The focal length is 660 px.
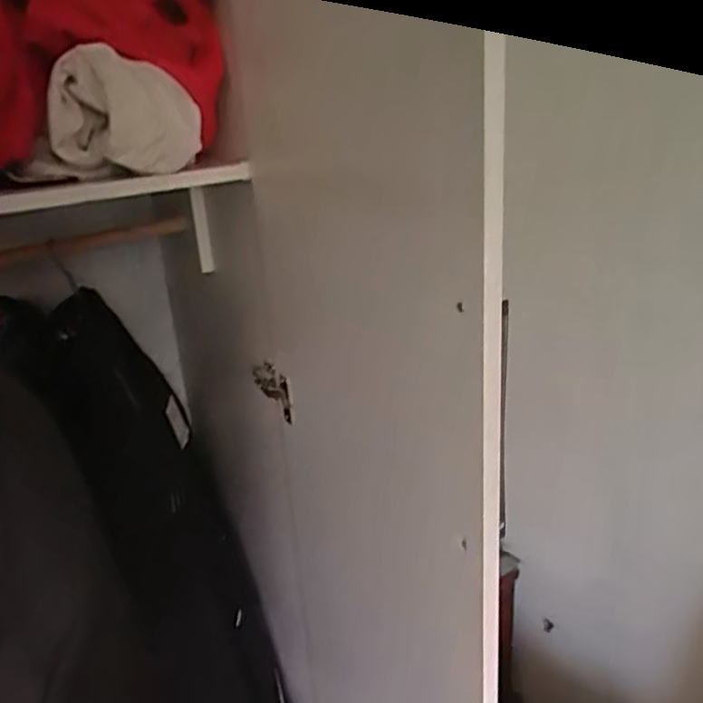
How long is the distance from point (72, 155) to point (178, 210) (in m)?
0.284

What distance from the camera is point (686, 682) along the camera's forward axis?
118.2 cm

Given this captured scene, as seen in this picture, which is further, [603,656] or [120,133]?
[603,656]

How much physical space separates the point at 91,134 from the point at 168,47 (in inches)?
4.40

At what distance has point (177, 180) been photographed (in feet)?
1.829

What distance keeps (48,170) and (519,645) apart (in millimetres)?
1203

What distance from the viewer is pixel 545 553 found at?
1204 millimetres

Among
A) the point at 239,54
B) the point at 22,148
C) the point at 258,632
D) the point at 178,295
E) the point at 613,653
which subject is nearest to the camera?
the point at 22,148

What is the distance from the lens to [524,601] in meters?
1.266

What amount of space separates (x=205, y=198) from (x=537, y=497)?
752 mm

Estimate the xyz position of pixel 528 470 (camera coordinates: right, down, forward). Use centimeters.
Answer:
(30.3, 20.4, 113.5)

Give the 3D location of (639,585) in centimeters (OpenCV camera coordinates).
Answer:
(49.9, 40.7, 115.0)

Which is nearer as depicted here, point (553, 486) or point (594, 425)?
point (594, 425)

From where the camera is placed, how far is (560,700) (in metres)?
1.321

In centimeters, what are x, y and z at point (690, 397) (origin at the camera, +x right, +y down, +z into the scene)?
(46.1, 6.2, 90.1)

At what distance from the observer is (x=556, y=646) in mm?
1271

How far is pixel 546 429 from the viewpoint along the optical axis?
1.055m

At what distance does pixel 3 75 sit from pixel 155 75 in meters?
0.127

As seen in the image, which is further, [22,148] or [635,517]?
[635,517]

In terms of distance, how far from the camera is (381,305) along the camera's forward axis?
78.6 cm

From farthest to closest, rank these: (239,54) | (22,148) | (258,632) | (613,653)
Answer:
1. (613,653)
2. (258,632)
3. (239,54)
4. (22,148)

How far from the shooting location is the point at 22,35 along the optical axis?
1.864 ft

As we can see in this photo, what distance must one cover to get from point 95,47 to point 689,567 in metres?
1.132
